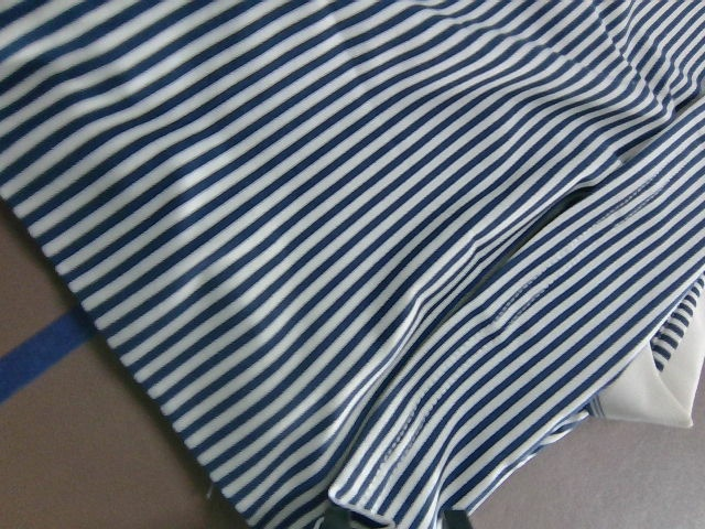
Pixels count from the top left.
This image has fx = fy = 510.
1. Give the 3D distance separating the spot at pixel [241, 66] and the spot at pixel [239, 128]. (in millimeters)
I get 19 millimeters.
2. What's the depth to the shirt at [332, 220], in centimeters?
That's 17.2 centimeters.
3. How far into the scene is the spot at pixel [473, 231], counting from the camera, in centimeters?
I'd say 18.8 centimeters.
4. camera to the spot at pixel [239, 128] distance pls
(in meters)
Its depth is about 0.161 meters.
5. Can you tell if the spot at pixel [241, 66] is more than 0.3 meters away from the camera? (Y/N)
N
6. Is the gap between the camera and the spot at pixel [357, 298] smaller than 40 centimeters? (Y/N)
Y
